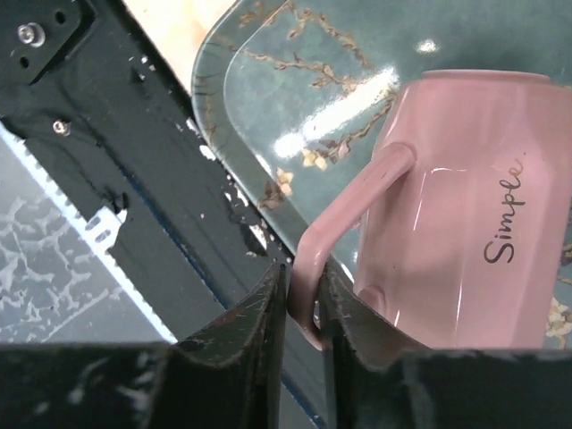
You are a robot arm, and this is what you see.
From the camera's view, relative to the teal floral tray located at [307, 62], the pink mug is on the right.
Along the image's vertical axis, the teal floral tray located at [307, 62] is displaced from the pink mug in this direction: up.
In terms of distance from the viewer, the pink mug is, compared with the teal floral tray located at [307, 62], closer.
